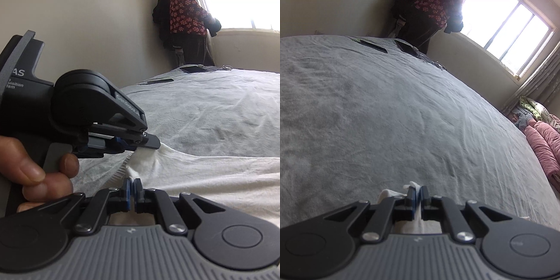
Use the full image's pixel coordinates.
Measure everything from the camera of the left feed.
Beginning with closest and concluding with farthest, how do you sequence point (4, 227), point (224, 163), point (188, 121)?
1. point (4, 227)
2. point (224, 163)
3. point (188, 121)

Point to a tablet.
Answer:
(193,69)

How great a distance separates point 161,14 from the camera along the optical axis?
68.48 inches

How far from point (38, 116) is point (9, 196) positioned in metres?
0.056

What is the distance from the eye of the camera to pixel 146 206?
91 millimetres

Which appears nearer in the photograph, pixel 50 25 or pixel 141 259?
pixel 141 259

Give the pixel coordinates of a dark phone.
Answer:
(160, 81)

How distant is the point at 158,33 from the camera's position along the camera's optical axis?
6.263ft

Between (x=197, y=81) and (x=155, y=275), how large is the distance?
87.3 cm

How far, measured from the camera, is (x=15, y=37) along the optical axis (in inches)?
3.06

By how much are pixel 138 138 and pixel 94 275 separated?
13.9 cm

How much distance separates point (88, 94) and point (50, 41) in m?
1.424

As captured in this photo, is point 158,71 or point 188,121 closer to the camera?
point 188,121

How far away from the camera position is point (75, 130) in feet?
0.380

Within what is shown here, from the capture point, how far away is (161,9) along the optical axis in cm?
171.4

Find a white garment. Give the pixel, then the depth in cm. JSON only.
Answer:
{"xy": [215, 183], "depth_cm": 16.1}

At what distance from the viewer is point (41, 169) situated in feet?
0.262

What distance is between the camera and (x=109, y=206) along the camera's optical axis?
0.088 metres

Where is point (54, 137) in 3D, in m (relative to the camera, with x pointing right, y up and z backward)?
(-0.064, 0.002, -0.107)

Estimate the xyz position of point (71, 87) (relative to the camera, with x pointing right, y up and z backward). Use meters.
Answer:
(-0.039, 0.031, -0.084)
